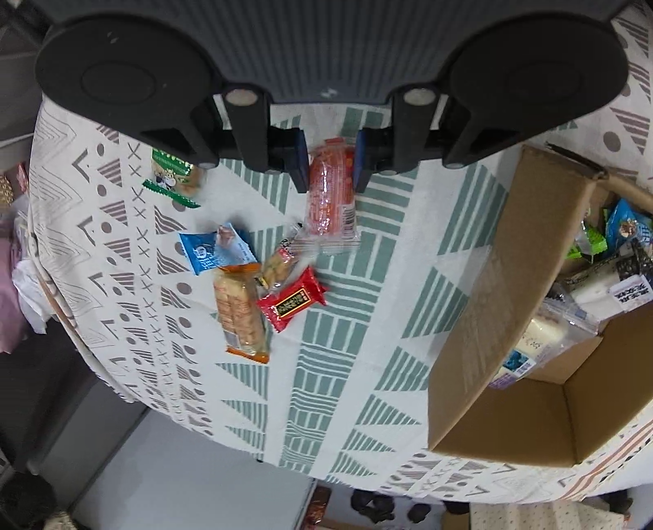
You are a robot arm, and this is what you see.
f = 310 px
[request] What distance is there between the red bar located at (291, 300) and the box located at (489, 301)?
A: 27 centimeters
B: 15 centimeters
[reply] B
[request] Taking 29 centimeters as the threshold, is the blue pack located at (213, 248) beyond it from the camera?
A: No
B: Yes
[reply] A
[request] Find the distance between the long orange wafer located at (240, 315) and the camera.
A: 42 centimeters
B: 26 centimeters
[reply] B
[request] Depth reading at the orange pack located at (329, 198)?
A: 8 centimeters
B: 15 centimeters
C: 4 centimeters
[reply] B
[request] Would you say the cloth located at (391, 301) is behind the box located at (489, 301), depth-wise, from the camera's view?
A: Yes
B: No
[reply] A
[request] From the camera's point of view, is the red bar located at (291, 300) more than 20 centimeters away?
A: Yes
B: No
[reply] A
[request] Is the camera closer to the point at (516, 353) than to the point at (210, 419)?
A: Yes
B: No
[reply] A
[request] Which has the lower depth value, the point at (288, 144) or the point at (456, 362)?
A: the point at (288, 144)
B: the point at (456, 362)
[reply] A
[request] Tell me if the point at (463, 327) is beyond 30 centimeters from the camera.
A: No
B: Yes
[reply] A
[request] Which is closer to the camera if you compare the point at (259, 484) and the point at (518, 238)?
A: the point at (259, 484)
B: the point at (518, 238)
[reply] B
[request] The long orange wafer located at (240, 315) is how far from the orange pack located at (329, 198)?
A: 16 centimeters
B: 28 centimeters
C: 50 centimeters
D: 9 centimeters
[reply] A
